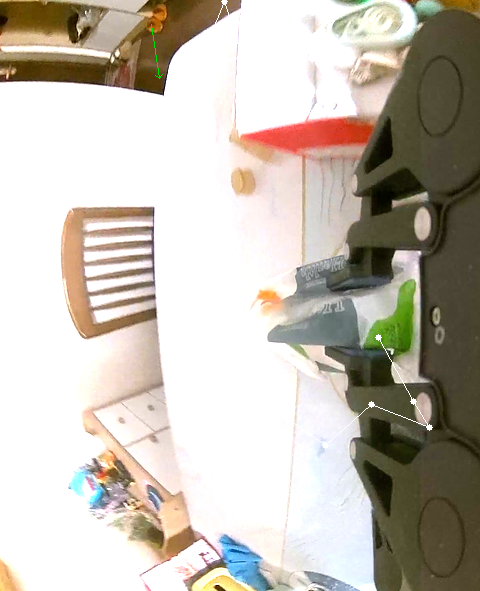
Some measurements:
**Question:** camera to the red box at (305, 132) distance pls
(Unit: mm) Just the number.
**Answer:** 203

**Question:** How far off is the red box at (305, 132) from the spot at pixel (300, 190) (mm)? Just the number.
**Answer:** 116

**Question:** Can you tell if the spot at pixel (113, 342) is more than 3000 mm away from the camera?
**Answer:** No.

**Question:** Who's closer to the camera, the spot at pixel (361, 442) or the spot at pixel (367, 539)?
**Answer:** spot at pixel (361, 442)

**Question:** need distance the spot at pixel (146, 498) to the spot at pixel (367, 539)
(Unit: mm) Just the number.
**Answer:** 777

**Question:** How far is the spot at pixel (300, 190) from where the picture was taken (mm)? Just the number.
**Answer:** 318

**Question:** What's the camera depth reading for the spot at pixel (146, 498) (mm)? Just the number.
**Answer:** 832

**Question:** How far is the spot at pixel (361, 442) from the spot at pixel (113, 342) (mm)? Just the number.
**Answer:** 1227

